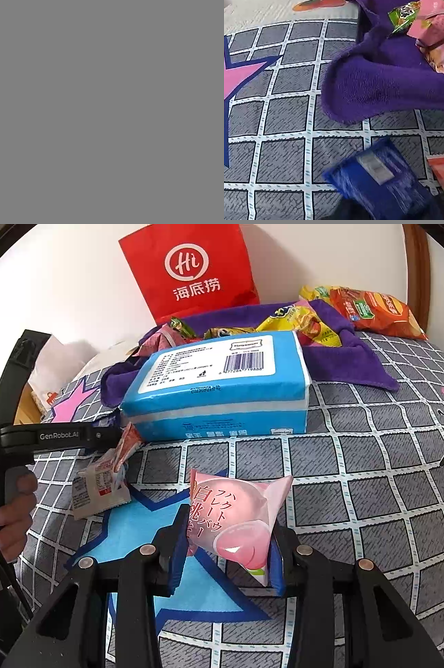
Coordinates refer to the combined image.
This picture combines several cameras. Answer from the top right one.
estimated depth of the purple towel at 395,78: 13.0 centimeters.
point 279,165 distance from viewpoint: 13.6 centimeters.
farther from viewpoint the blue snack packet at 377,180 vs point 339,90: Point 339,90.
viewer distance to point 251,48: 22.4 centimeters.
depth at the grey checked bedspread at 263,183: 12.9 centimeters.
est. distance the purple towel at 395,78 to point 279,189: 10.7 centimeters.
